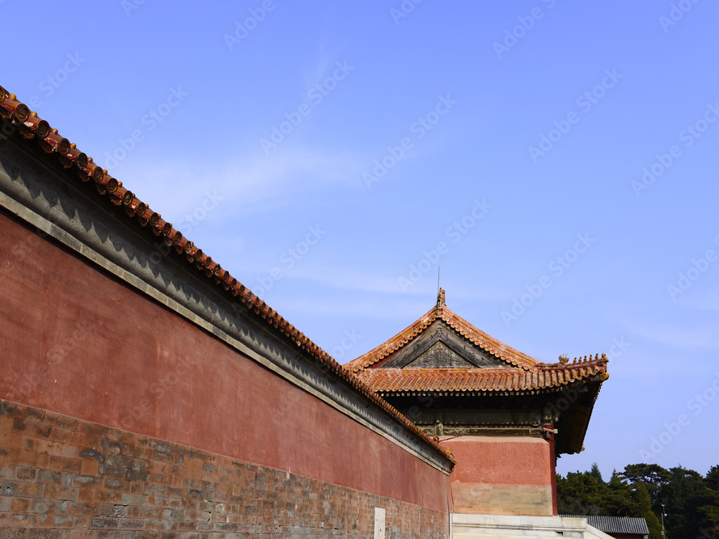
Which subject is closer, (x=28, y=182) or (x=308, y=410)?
(x=28, y=182)

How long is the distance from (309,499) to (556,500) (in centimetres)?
892

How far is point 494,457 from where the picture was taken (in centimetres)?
1471

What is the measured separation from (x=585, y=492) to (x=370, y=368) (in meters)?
50.5

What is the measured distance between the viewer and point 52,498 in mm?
3883

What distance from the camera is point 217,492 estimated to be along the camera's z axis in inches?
225

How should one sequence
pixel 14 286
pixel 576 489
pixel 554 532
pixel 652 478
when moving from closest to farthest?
1. pixel 14 286
2. pixel 554 532
3. pixel 576 489
4. pixel 652 478

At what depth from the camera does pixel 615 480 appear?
64107 millimetres

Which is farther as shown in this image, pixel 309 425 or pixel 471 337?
pixel 471 337

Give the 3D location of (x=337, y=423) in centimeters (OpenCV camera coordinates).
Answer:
(-29, 207, 879)

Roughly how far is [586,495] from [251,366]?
59.9 meters

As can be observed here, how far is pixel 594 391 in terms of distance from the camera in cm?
1453

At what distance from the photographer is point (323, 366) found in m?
8.14

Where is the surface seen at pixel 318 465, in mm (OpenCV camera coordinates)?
(-502, 2381, 7976)

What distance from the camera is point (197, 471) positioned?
543 cm

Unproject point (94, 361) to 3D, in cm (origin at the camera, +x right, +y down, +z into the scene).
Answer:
(-179, 62, 441)

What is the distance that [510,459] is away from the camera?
1458cm

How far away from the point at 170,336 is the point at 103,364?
880 millimetres

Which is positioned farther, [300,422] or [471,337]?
[471,337]

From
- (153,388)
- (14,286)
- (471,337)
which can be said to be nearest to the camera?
(14,286)

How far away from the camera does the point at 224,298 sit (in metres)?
6.09

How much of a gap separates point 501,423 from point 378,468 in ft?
18.5

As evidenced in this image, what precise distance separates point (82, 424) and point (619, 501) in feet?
208
